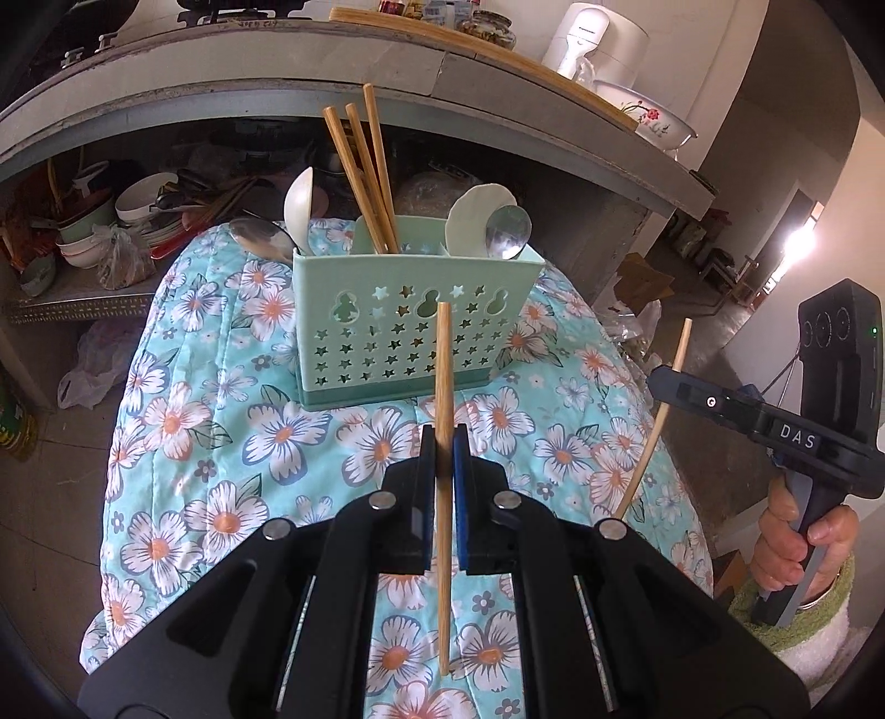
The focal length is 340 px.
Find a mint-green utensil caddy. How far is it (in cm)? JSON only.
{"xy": [366, 308], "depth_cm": 21.8}
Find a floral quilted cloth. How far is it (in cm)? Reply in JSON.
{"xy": [213, 448], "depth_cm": 20.7}
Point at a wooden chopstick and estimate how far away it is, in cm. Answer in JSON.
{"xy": [443, 402], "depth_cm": 12.3}
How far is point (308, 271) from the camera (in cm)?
17.8
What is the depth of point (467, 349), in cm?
29.4
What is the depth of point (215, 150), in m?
0.517
